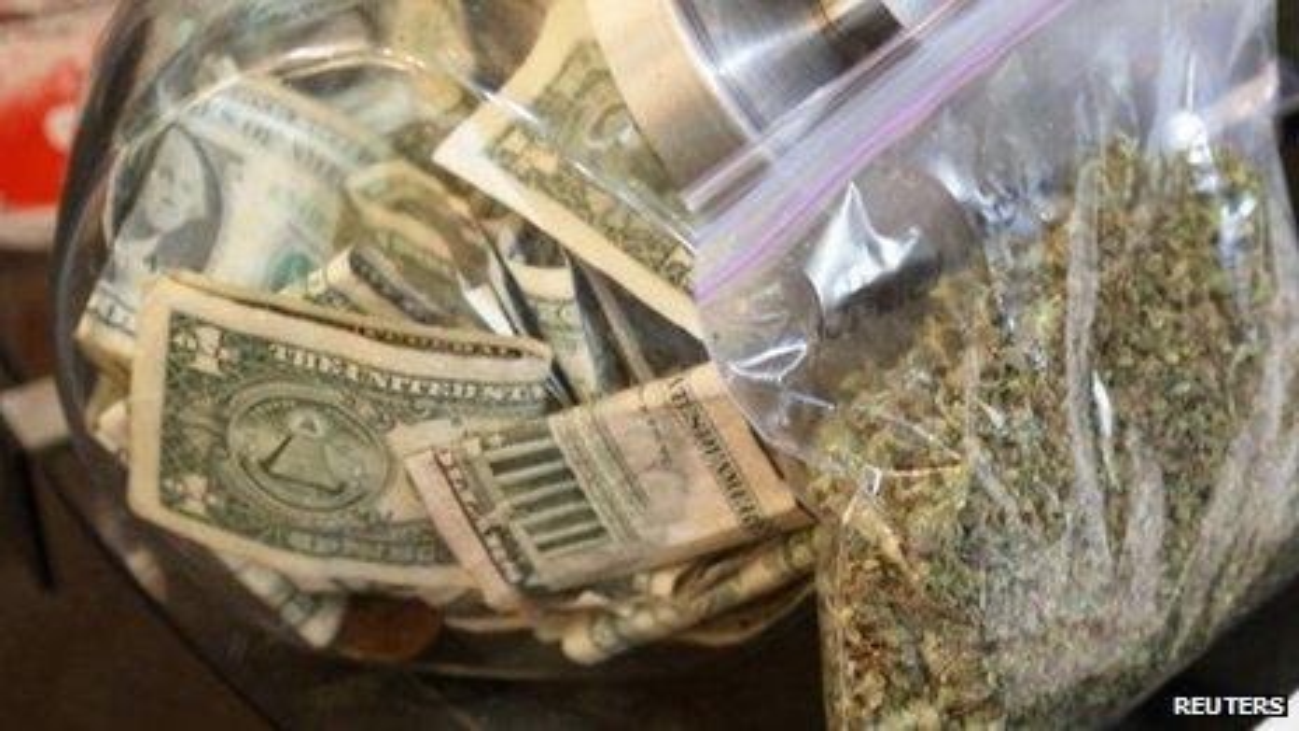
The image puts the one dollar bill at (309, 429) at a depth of 0.60 m.
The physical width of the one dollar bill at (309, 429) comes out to 0.06 m.
